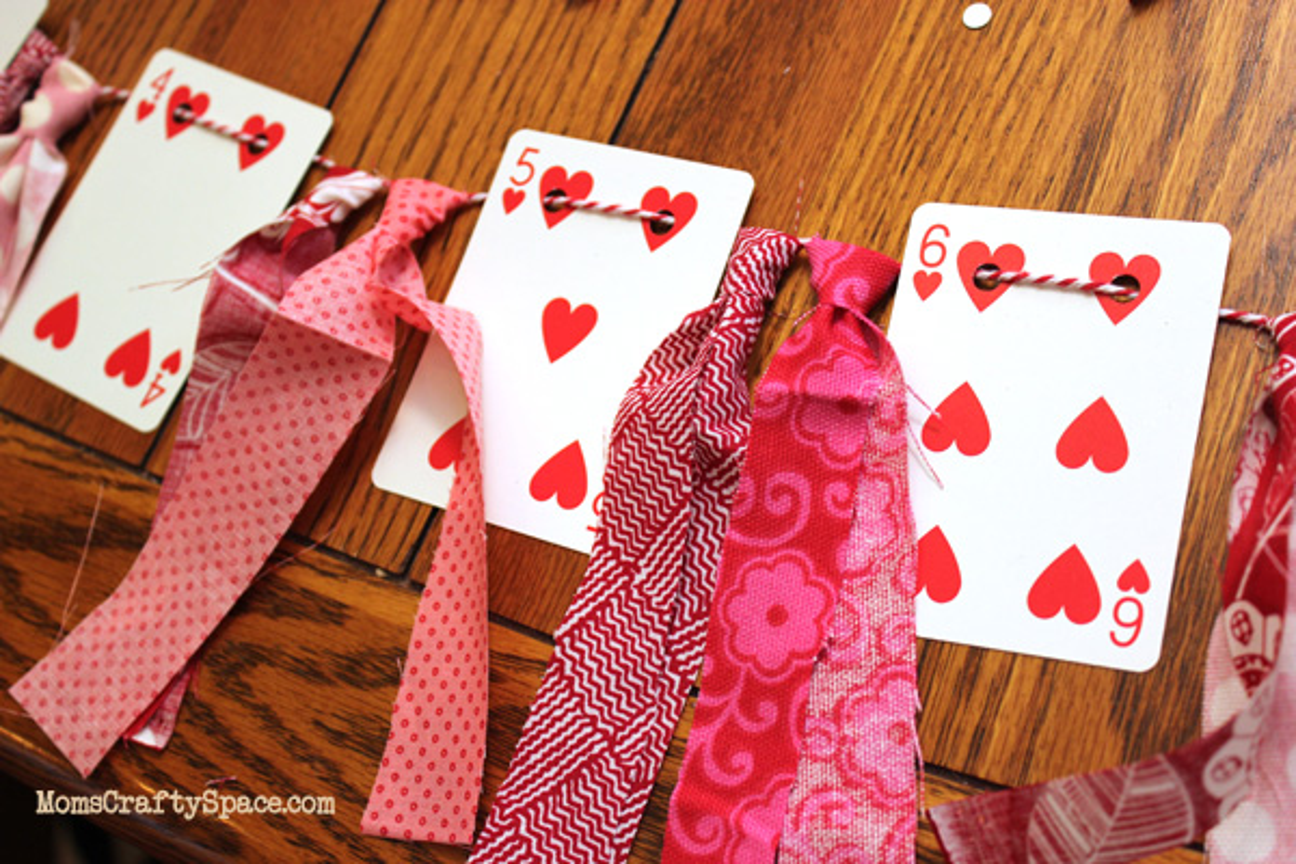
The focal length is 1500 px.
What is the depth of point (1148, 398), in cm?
30.4
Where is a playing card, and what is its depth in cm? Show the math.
Pixel: (1055, 424)
Edge pixels: (1046, 653), (1059, 217)
Span in the image = √((1059 − 1046)² + (653 − 217)²) = 436 px
Actual span ≈ 8.9 cm
Distance from the camera = focal length × actual span / span in the image = 1500 × 8.9 / 436 = 30.6 cm
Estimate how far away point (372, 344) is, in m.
0.357
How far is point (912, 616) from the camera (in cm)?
30.5
